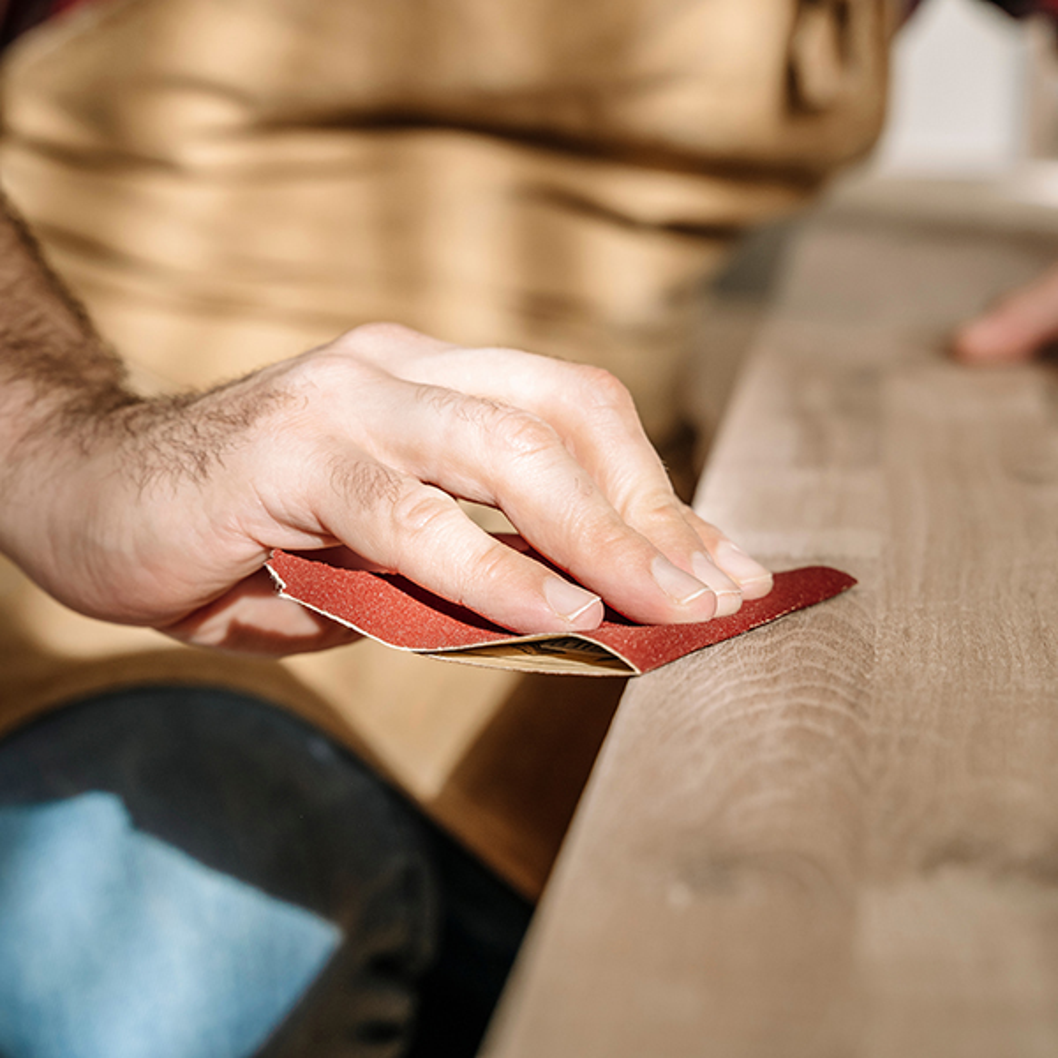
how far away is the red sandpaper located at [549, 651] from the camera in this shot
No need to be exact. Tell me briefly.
About 32 cm.
